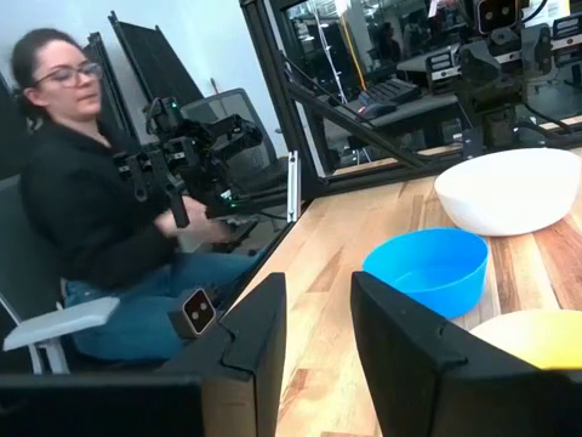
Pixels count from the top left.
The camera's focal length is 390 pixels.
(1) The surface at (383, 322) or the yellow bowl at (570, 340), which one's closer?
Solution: The surface at (383, 322)
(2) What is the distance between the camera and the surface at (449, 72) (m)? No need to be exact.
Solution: Approx. 0.52 m
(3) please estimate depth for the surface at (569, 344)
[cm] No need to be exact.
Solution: Approx. 26 cm
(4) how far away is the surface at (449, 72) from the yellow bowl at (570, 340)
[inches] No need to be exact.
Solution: Approx. 15 in
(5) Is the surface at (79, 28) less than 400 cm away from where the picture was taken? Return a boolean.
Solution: True
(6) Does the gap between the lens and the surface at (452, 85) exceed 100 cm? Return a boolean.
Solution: False
